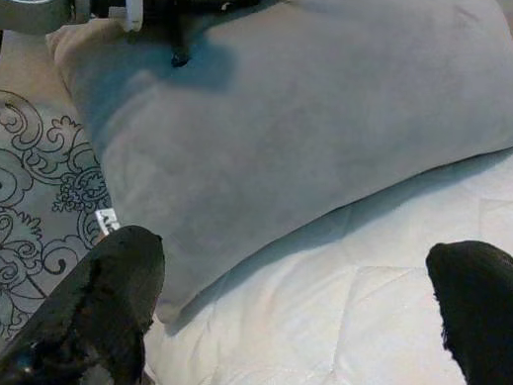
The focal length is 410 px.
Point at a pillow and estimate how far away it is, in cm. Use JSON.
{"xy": [312, 100], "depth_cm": 29.0}
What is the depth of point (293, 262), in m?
0.324
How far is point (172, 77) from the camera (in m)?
0.292
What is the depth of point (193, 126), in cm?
27.9
